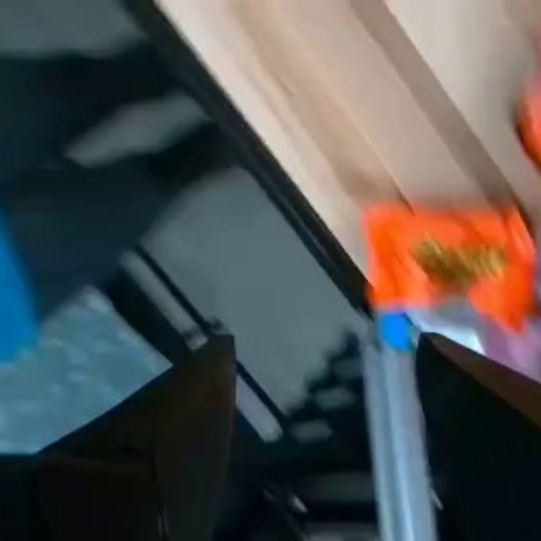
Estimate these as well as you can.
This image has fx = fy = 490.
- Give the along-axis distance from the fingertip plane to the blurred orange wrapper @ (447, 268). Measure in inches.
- approximately 4.3in
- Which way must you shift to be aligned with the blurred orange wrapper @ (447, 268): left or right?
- right
